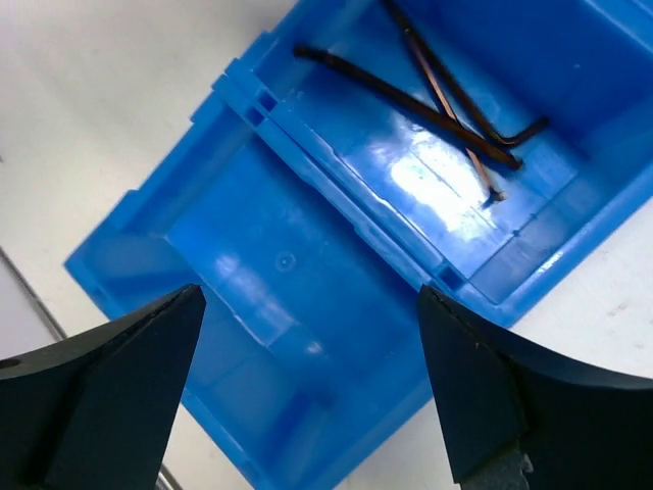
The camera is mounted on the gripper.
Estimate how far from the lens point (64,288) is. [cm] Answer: Around 37.3 cm
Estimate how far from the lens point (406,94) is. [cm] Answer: Around 30.0 cm
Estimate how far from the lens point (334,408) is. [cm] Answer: Around 31.5 cm
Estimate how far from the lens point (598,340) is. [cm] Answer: Around 28.3 cm
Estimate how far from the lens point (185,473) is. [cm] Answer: Around 35.1 cm
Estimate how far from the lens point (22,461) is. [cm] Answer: Around 6.5 cm
